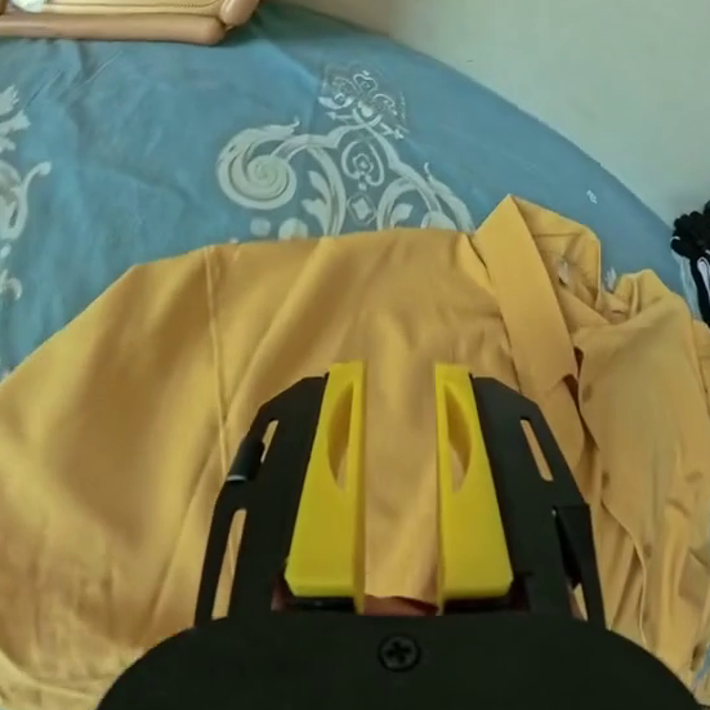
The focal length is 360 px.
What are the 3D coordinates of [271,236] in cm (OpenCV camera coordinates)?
(-6.6, -9.2, 27.3)

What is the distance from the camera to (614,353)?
1.175ft

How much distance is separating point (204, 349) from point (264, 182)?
0.157 m

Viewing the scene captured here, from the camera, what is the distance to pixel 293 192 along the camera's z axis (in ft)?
0.961

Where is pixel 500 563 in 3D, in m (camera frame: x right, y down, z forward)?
(0.028, 0.041, 0.060)

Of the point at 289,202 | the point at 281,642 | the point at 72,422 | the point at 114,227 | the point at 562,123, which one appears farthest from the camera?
the point at 562,123

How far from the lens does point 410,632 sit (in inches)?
1.83

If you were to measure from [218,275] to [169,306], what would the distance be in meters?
0.039

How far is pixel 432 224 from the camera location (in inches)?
13.30

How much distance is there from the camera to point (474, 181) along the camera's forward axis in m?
0.382

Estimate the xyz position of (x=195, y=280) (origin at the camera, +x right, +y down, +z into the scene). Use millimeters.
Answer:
(-109, -51, 232)

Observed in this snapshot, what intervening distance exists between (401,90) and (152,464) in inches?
18.89

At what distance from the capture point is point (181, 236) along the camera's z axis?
0.817 feet

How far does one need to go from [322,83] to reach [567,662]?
1.577 ft

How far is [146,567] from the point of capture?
172 mm

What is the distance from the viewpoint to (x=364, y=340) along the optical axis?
0.261 m

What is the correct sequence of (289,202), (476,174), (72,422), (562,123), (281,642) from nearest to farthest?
(281,642) → (72,422) → (289,202) → (476,174) → (562,123)

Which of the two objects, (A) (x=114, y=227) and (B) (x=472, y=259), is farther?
(B) (x=472, y=259)

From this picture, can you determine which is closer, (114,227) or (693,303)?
(114,227)

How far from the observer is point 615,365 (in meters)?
0.357

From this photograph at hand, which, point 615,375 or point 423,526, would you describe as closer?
point 423,526

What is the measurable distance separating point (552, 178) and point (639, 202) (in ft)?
1.221

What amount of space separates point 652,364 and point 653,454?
12.6cm
